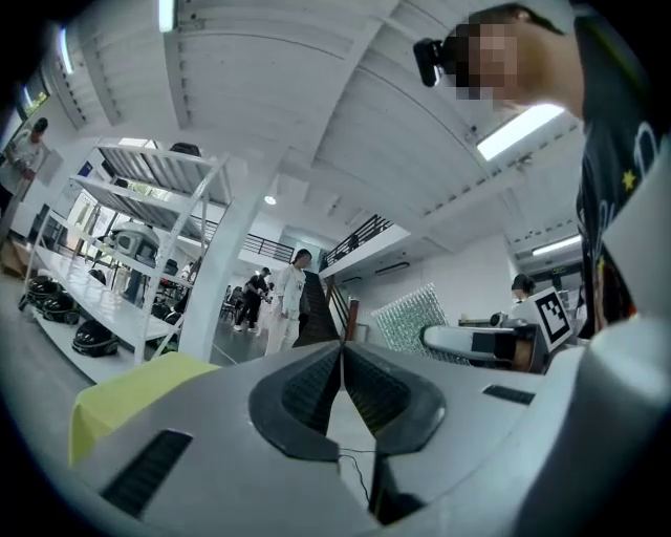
The depth of point x=415, y=301 is 0.17 meters.
The z-distance from the camera to point x=377, y=290 is 4.50 meters.
The camera depth at point x=446, y=257 is 2.95 meters.
The estimated depth of point x=428, y=261 from the camera is 3.33 meters.
Comparing point x=342, y=122 and point x=264, y=209, the smaller distance from the camera belongs to point x=342, y=122.
The estimated depth of point x=392, y=192 from the camera is 2.08 meters.
